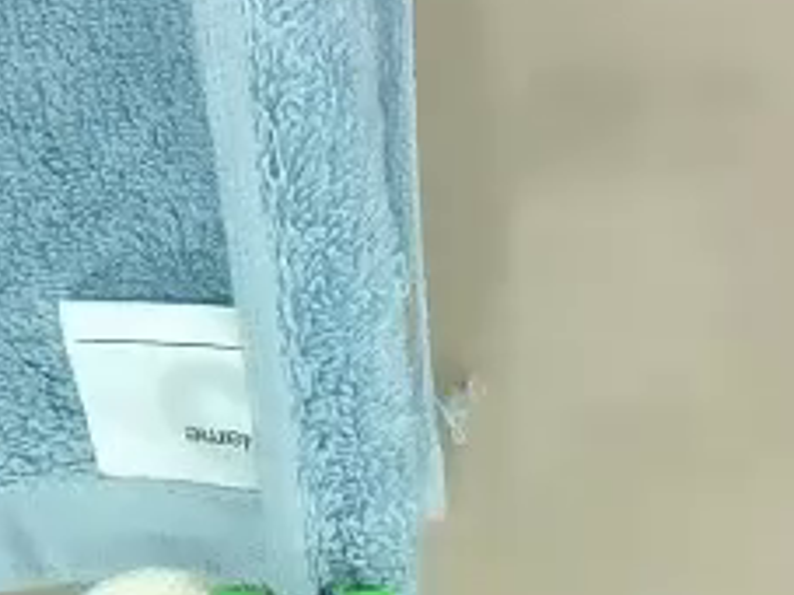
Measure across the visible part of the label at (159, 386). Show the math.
Real size ≈ 2.9 cm
Opposite edges: (159, 302), (159, 481)
Apparent size = 481 - 302 = 179 px
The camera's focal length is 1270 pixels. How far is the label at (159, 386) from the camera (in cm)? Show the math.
Distance = focal length × real size / apparent size = 1270 × 2.9 / 179 = 20.6 cm
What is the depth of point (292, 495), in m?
0.143
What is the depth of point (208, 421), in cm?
19.6
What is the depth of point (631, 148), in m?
0.198
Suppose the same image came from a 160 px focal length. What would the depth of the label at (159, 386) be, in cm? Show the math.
Distance = focal length × real size / apparent size = 160 × 2.9 / 179 = 2.6 cm
